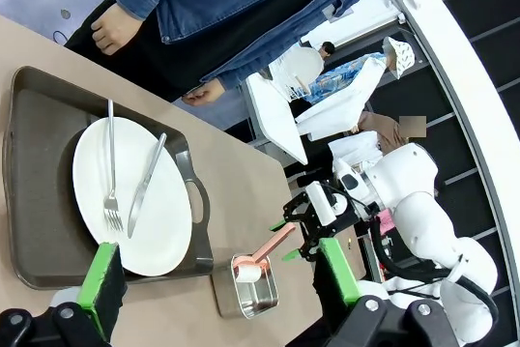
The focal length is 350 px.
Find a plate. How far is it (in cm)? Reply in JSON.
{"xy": [149, 206], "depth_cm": 55.4}
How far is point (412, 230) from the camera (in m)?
0.55
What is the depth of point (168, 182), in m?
0.61
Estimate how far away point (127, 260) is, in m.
0.46
